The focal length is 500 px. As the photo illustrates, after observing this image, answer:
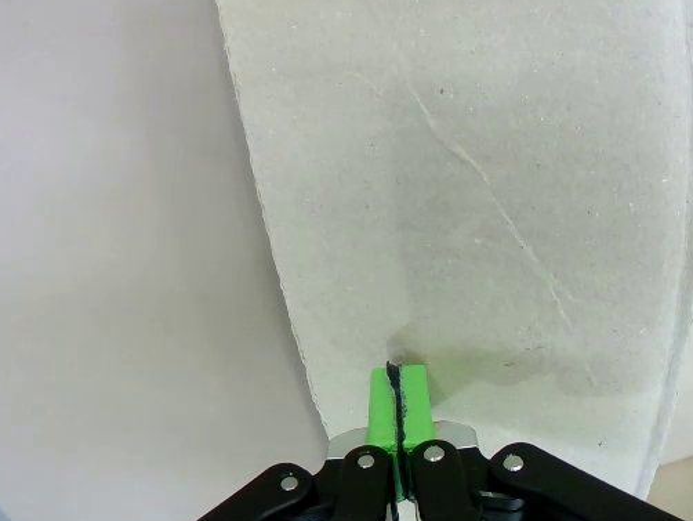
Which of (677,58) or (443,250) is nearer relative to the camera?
(677,58)

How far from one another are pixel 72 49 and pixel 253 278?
0.434ft

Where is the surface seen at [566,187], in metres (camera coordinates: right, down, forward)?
(0.055, -0.018, 0.117)

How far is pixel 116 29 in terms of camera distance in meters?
0.177

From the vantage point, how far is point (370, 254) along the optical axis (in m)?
0.141

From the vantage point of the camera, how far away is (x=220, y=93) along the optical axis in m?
0.187

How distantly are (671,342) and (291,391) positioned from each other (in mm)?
180

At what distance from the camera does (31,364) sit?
0.860 ft

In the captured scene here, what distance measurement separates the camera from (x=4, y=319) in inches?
9.84

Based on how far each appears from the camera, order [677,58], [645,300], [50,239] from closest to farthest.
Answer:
[677,58] → [645,300] → [50,239]

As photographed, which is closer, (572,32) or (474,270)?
(572,32)

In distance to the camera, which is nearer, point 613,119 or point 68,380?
point 613,119

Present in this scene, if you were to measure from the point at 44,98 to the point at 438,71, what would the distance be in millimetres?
181

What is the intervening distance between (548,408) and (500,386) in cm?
1.8

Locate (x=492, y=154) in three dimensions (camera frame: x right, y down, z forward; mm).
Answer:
(36, -26, 119)

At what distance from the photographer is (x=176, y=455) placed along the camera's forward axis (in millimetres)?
280

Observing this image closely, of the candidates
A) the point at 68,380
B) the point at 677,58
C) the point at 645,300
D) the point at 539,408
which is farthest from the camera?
the point at 68,380

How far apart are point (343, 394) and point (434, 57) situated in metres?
0.111

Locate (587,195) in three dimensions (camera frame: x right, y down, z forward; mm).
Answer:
(61, -16, 116)

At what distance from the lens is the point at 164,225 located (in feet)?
0.701

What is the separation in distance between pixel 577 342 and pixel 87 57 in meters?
0.216

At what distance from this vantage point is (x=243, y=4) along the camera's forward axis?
118mm

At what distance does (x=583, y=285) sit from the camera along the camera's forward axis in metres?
0.126
